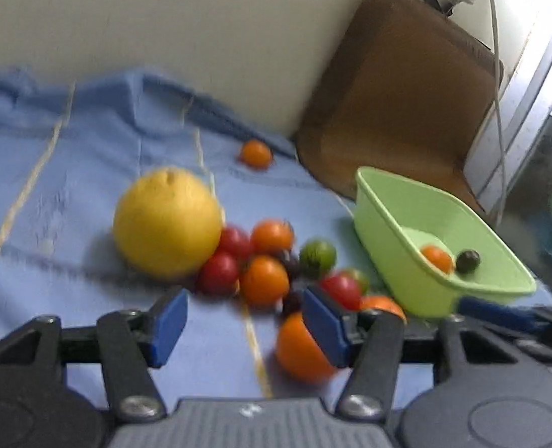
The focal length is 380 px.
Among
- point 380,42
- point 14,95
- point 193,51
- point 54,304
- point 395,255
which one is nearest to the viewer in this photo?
point 54,304

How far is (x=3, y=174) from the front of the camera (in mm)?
229

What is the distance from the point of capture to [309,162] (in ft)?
1.56

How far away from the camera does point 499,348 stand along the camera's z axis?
0.245 feet

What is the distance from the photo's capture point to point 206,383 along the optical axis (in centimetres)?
17.5

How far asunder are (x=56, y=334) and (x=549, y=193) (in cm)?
76.3

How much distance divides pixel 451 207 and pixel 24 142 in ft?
1.49

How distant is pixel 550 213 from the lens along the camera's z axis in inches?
22.57

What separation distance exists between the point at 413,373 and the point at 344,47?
1.250 ft

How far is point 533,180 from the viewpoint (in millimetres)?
603

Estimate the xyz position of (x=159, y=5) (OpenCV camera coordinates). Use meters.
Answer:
(-0.122, -0.233, 0.338)

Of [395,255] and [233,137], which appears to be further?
[233,137]

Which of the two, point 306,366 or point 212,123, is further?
point 212,123

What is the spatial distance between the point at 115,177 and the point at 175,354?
0.17 meters

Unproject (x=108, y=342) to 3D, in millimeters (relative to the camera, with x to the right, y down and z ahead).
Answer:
(-39, 29, 80)

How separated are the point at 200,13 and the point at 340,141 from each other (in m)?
0.26

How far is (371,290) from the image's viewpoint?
29.5 centimetres

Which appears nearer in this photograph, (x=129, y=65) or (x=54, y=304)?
(x=54, y=304)

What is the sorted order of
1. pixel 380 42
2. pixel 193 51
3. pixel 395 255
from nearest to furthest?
pixel 395 255, pixel 193 51, pixel 380 42

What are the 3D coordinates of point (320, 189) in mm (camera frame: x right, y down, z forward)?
(51, -40, 429)

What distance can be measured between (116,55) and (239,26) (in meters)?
0.14

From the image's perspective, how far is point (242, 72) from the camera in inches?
16.73

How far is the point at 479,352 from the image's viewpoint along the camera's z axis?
7.9cm
